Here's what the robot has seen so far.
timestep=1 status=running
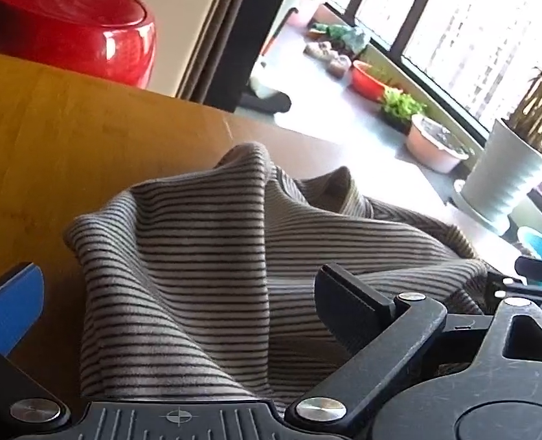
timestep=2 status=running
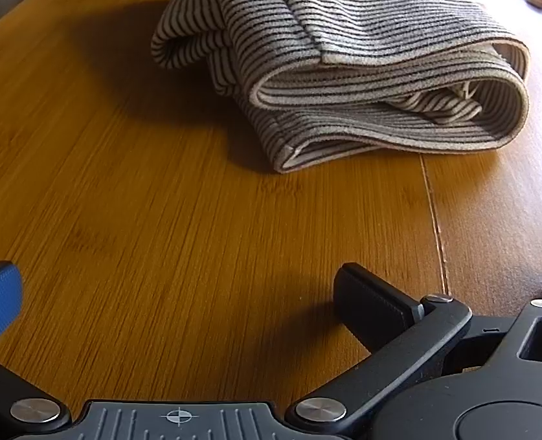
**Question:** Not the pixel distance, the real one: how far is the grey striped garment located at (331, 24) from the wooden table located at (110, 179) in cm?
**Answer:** 11.2

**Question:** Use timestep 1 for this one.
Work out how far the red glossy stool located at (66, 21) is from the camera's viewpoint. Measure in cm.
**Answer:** 42.1

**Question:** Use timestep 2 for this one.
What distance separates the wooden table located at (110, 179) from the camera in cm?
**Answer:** 18.9

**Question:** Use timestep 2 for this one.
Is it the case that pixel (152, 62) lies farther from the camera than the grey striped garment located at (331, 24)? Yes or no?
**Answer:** Yes

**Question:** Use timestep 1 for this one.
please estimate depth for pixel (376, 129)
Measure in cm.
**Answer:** 237.3

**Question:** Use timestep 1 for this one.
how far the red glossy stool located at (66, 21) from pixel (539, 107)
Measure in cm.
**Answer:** 186.2

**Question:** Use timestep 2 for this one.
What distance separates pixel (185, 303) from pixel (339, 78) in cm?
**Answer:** 11.2

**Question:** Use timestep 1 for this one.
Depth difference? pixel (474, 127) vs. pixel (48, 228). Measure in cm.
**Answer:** 209.1

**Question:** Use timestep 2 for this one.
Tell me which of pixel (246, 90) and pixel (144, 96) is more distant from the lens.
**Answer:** pixel (144, 96)

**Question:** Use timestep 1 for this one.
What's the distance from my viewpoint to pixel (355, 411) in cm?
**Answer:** 6.9

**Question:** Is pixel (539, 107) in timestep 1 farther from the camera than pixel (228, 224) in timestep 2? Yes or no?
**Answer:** Yes

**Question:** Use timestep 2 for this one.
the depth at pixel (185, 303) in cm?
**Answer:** 15.5

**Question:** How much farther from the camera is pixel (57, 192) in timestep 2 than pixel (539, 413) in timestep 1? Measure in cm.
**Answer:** 11.7

